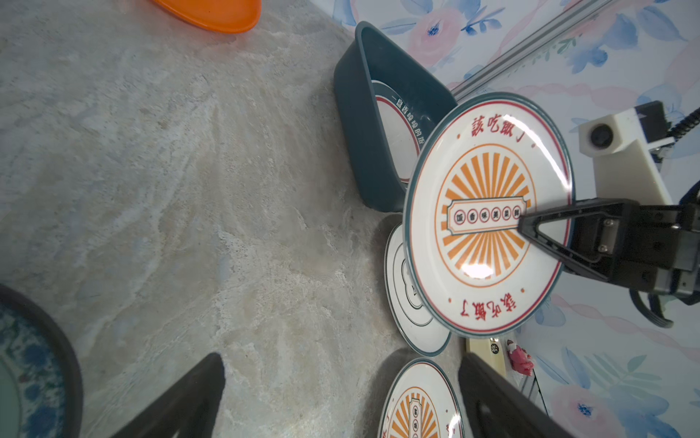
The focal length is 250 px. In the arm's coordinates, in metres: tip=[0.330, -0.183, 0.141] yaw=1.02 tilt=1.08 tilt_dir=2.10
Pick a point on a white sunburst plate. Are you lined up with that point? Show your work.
White sunburst plate: pixel (492, 174)
Where the gripper would land if lowered vertically: (230, 351)
Error right in the picture ~ 0.137 m
Error up in the picture ~ 0.126 m
Picture right, in the arm's axes = (cos(yaw), sin(yaw)) = (cos(1.02), sin(1.02)) = (0.523, 0.852)
Picture up, in the arm's axes = (-sin(yaw), cos(yaw)) = (-0.852, 0.523)
Move = error right * picture right + error up * picture up = 0.137 * (0.523, 0.852) + 0.126 * (-0.852, 0.523) = (-0.036, 0.183) m
New position = tip + move = (0.330, -0.183) + (-0.036, 0.183) = (0.294, 0.000) m
Distance to move = sqrt((-0.036)**2 + 0.183**2) = 0.187 m
Lined up (within 0.02 m)? 0.187 >= 0.02, so no
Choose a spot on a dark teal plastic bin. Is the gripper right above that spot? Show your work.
Dark teal plastic bin: pixel (356, 70)
Where the gripper would land if lowered vertically: (230, 351)
Error right in the picture ~ 0.073 m
Error up in the picture ~ 0.289 m
Picture right, in the arm's axes = (cos(yaw), sin(yaw)) = (cos(1.02), sin(1.02)) = (0.523, 0.852)
Picture up, in the arm's axes = (-sin(yaw), cos(yaw)) = (-0.852, 0.523)
Move = error right * picture right + error up * picture up = 0.073 * (0.523, 0.852) + 0.289 * (-0.852, 0.523) = (-0.208, 0.213) m
New position = tip + move = (0.330, -0.183) + (-0.208, 0.213) = (0.122, 0.030) m
Distance to move = sqrt((-0.208)**2 + 0.213**2) = 0.298 m
Lined up (within 0.02 m)? 0.298 >= 0.02, so no
